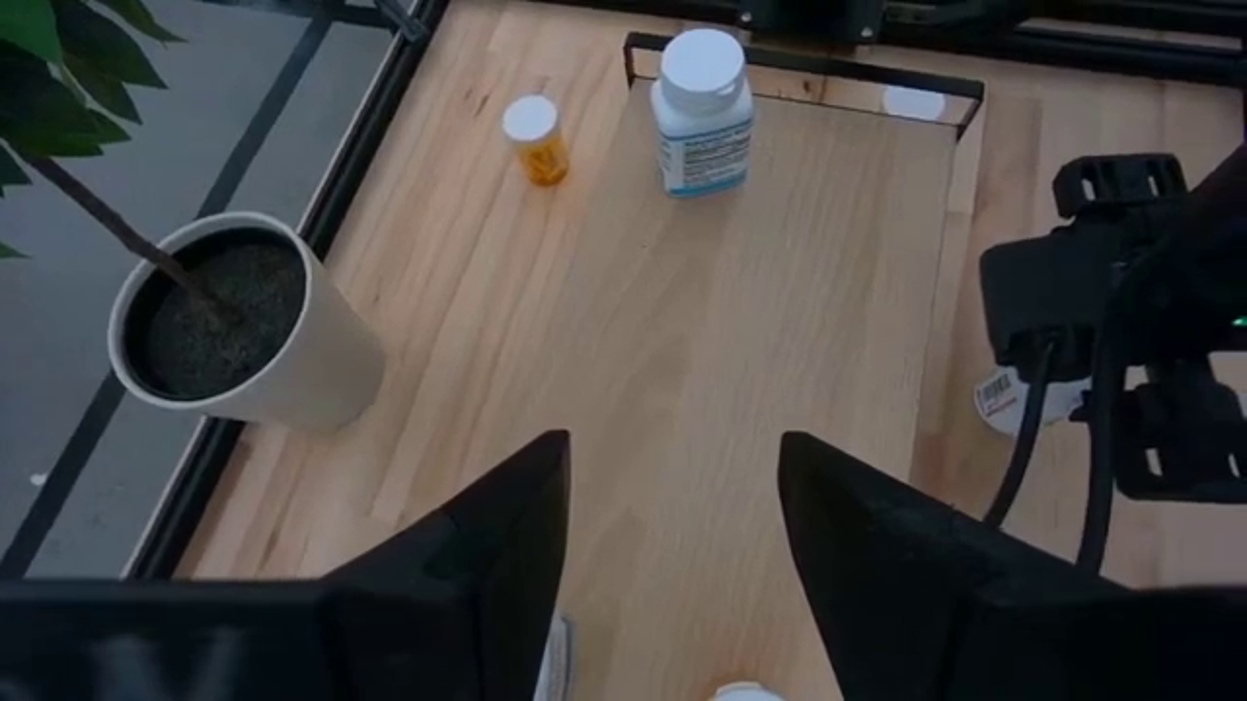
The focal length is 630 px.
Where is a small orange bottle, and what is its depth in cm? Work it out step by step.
Position in the image: (530, 119)
Opposite edges: (524, 96), (544, 183)
Size in pixels = √((544 − 524)² + (183 − 96)²) = 89 px
True size ≈ 7.2 cm
Depth = focal length × true size ÷ size in pixels = 630 × 7.2 ÷ 89 = 51.0 cm
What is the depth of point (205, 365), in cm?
39.1
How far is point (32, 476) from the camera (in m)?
1.447
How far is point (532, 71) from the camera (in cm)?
60.6
